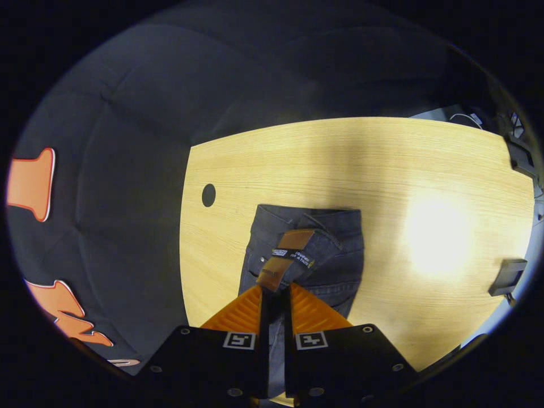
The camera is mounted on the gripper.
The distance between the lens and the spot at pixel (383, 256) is 179 millimetres.
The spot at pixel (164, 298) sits 420 millimetres from the camera.
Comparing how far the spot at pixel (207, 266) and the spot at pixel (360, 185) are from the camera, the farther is the spot at pixel (207, 266).
